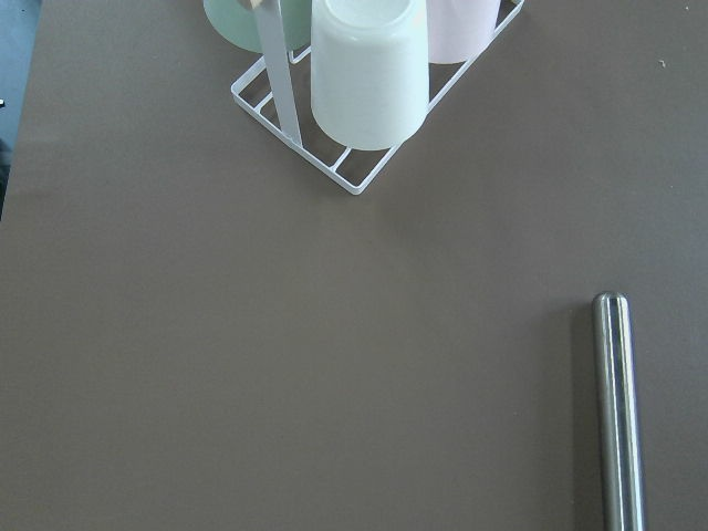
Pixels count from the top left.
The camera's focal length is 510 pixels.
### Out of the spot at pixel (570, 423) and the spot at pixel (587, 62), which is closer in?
the spot at pixel (570, 423)

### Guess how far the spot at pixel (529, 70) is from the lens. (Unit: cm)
43.2 centimetres

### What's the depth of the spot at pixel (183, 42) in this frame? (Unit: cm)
43.1 centimetres

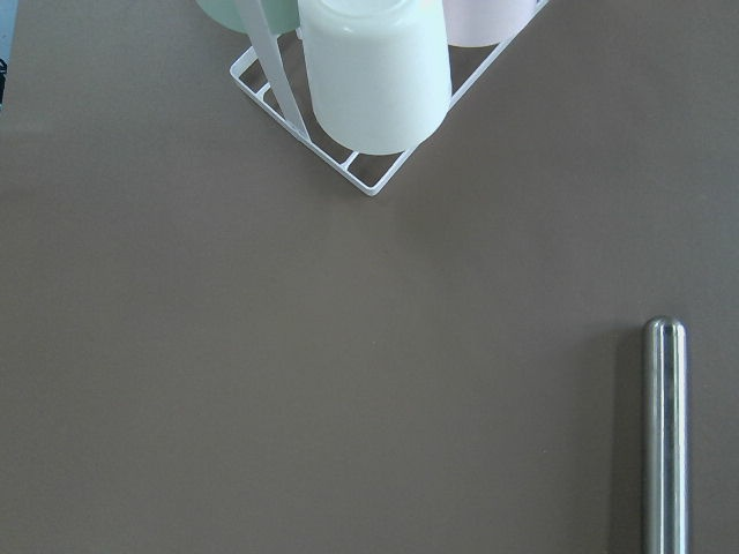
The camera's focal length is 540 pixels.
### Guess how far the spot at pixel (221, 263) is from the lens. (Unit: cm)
36.3 centimetres

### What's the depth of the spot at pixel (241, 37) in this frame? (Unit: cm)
38.6 centimetres

